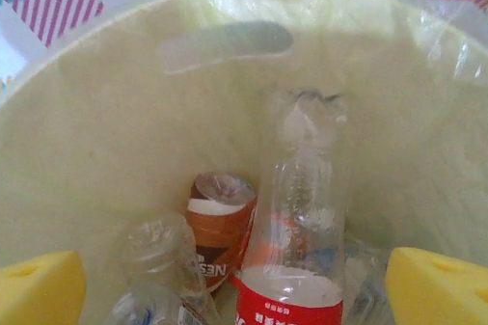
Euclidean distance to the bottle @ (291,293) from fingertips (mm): 126
